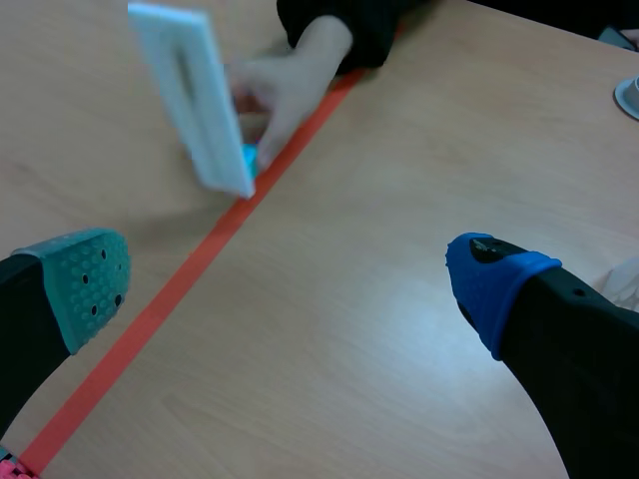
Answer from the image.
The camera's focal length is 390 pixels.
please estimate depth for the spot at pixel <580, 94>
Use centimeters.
I'd estimate 46.3 cm.

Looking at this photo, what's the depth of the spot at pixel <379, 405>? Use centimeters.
Roughly 29.1 cm from the viewpoint.

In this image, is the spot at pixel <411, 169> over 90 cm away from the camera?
No.

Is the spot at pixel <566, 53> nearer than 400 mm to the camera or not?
No.

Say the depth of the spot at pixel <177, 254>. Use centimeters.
The camera is 35.1 cm from the spot at pixel <177, 254>.

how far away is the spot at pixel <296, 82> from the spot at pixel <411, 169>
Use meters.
Approximately 0.144 m.

